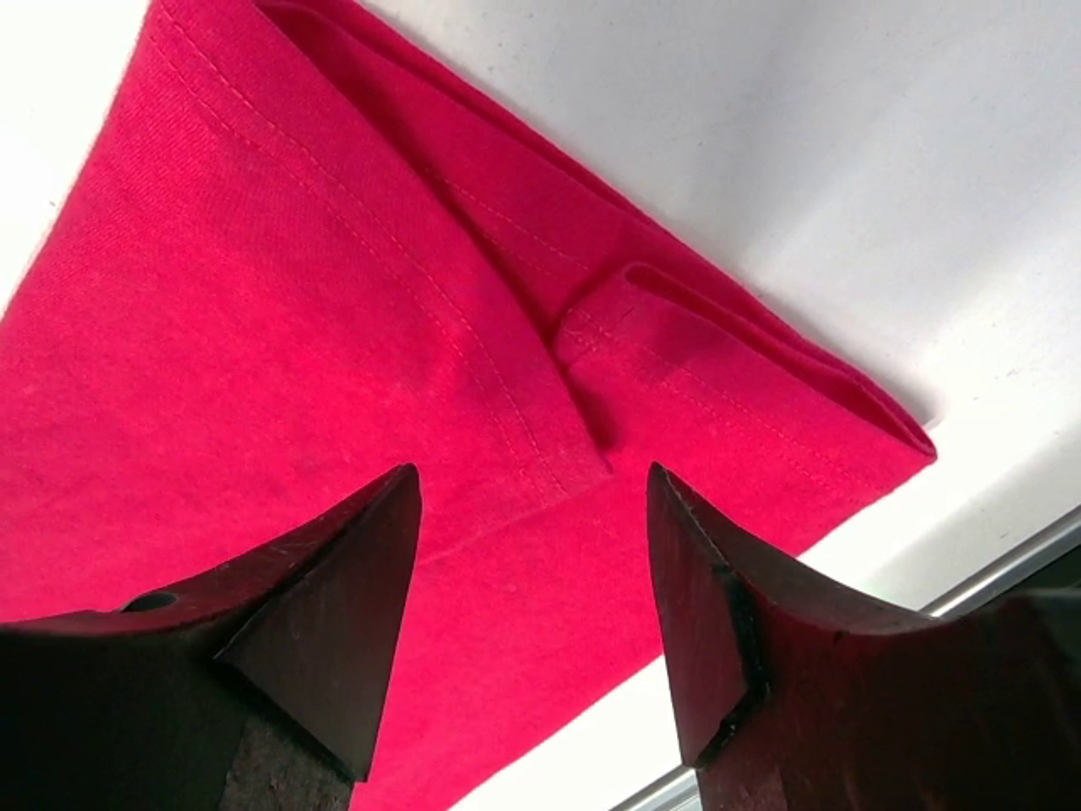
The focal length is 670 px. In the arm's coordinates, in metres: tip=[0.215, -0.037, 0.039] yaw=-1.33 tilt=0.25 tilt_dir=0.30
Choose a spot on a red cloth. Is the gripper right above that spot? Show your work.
Red cloth: pixel (321, 271)
Spot straight below the gripper: (535, 421)
Offset right in the image ≈ -0.047 m
Offset up in the image ≈ 0.039 m
Image right, in the arm's axes = (cos(yaw), sin(yaw)) = (cos(-1.33), sin(-1.33)) = (0.238, -0.971)
Image up, in the arm's axes = (-sin(yaw), cos(yaw)) = (0.971, 0.238)
Move = offset right * image right + offset up * image up = -0.047 * (0.238, -0.971) + 0.039 * (0.971, 0.238) = (0.027, 0.055) m
New position = tip + move = (0.215, -0.037) + (0.027, 0.055) = (0.242, 0.018) m
Length of the move = sqrt(0.027^2 + 0.055^2) = 0.061 m
Lined up (within 0.02 m)? 0.061 >= 0.02, so no
